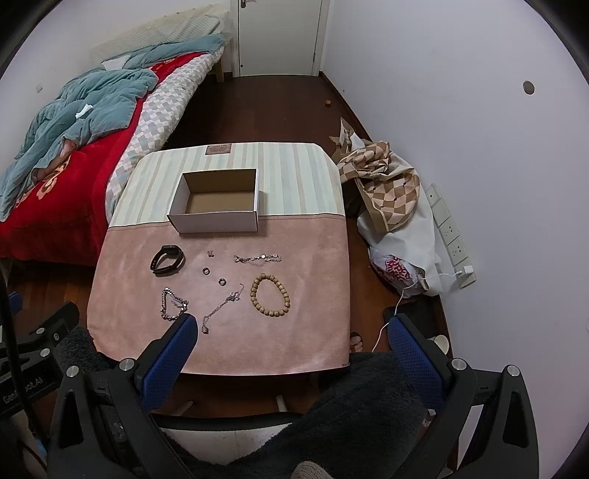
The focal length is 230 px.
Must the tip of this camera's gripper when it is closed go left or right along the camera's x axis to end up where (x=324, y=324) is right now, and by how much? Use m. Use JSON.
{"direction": "right", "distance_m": 0.056}

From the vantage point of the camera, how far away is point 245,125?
1409 millimetres

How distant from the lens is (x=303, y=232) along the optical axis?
1.595 feet

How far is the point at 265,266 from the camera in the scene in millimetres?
443

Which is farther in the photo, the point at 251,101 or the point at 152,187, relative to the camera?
the point at 251,101

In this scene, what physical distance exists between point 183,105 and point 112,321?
3.108ft

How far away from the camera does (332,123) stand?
4.915 feet

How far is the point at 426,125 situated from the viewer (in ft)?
2.522

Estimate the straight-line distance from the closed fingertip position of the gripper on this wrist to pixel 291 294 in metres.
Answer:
0.295

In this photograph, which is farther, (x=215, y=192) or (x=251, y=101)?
(x=251, y=101)

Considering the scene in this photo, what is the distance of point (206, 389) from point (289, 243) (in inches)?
25.55

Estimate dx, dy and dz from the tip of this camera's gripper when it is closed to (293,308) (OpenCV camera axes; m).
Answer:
(0.000, 0.071, 0.279)

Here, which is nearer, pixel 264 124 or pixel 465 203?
pixel 465 203

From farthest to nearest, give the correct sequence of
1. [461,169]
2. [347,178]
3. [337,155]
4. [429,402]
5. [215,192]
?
[337,155] > [347,178] > [461,169] > [215,192] > [429,402]

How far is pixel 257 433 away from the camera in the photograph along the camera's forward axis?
1.009 feet

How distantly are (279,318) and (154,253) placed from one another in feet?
1.005

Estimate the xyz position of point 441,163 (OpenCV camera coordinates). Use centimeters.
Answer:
(61.2, -35.6, 73.9)

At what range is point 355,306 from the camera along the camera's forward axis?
0.882 metres

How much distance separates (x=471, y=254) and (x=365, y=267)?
1.532 ft

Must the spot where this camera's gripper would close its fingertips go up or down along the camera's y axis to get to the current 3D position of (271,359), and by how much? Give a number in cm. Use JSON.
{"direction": "down", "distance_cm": 15.3}

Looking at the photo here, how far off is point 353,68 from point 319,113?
490mm

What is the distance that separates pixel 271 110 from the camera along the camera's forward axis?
1.530 metres

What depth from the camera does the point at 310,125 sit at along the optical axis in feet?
4.781

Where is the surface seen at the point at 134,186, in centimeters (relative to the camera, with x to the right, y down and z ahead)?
(-45.7, -18.1, 51.6)

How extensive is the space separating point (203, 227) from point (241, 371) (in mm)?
294

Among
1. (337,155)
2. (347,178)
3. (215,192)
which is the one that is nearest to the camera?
(215,192)

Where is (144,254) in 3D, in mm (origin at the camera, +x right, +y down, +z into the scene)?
(-334, 10, 429)
